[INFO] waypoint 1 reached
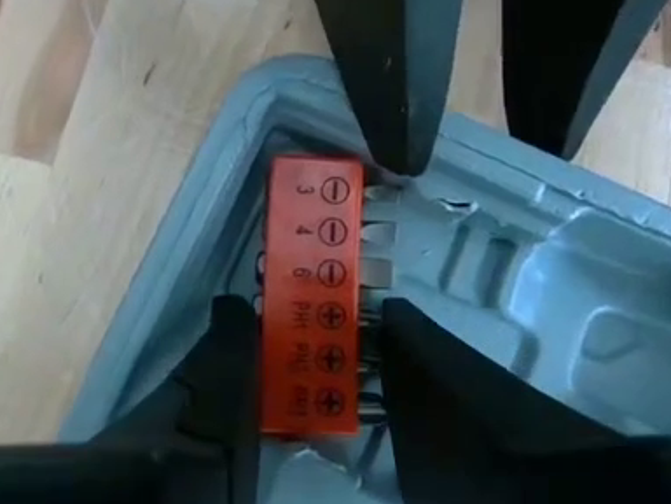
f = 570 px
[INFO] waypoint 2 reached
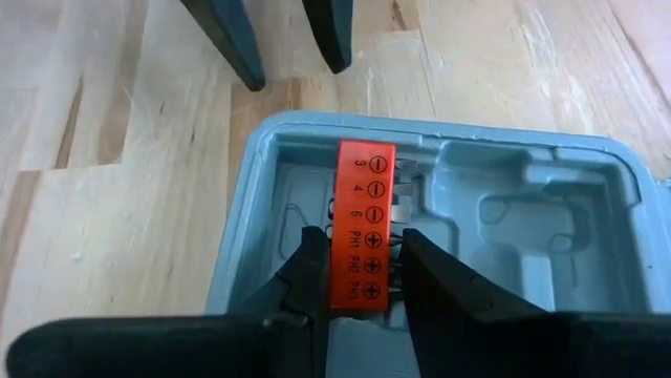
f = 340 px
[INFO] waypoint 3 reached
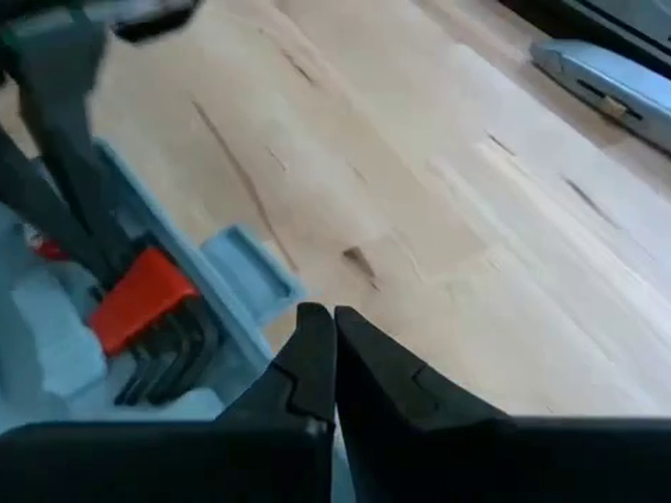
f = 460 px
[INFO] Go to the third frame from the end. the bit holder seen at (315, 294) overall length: 51 mm
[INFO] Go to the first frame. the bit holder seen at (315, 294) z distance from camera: 104 mm
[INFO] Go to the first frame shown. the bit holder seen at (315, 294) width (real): 18 mm
